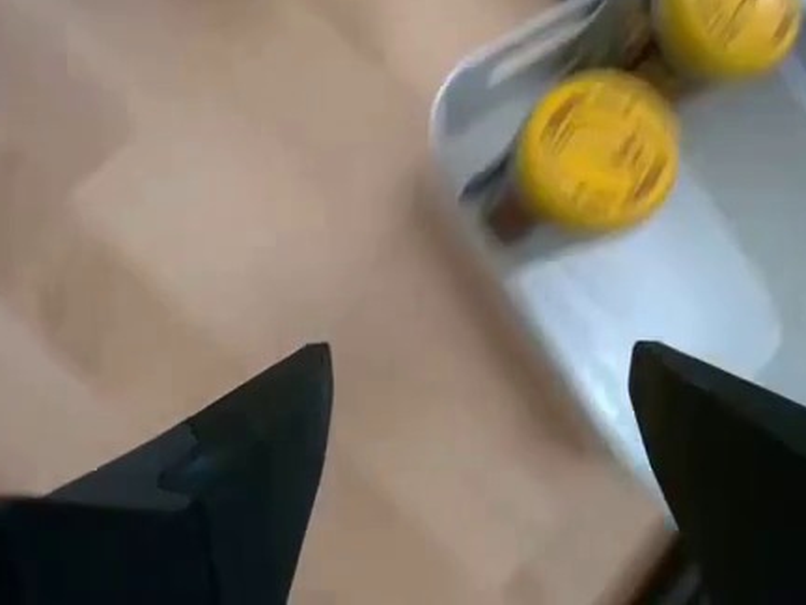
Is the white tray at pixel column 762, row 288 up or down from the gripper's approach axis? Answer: In the gripper's frame, pointing straight at the white tray at pixel column 762, row 288 requires the gripper to move down.
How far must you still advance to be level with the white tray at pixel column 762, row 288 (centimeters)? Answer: Depth-wise, along the approach, the white tray at pixel column 762, row 288 lies in front of the fingers by 18.4 cm.
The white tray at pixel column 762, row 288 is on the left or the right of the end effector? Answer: From the hand's current position, the white tray at pixel column 762, row 288 is to the right.
